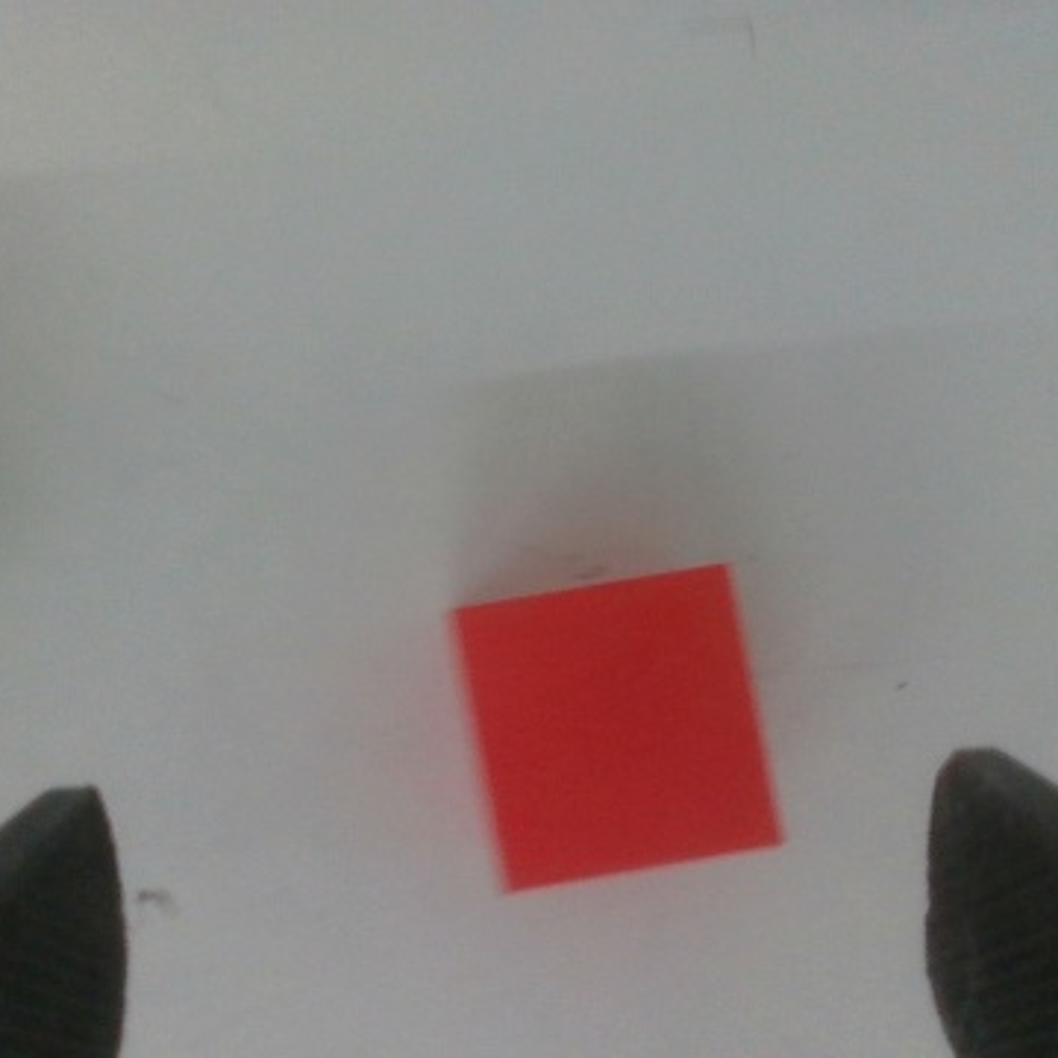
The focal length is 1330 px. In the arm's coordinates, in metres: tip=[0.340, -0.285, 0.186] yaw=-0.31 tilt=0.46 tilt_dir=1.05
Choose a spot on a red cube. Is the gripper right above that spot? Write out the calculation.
Red cube: at (615, 724)
Going straight down, the gripper lands at: (448, 745)
Gap right in the picture ≈ 0.025 m
Gap up in the picture ≈ 0.006 m
Picture right, in the arm's axes = (cos(yaw), sin(yaw)) = (cos(-0.31), sin(-0.31)) = (0.952, -0.305)
Picture up, in the arm's axes = (-sin(yaw), cos(yaw)) = (0.305, 0.952)
Move = gap right · picture right + gap up · picture up = 0.025 · (0.952, -0.305) + 0.006 · (0.305, 0.952) = (0.026, -0.002) m
Target = tip + move = (0.340, -0.285) + (0.026, -0.002) = (0.366, -0.287) m
Length of the move = √(0.026² + (-0.002)²) = 0.026 m
Lined up (within 0.02 m)? 0.026 ≥ 0.02, so no
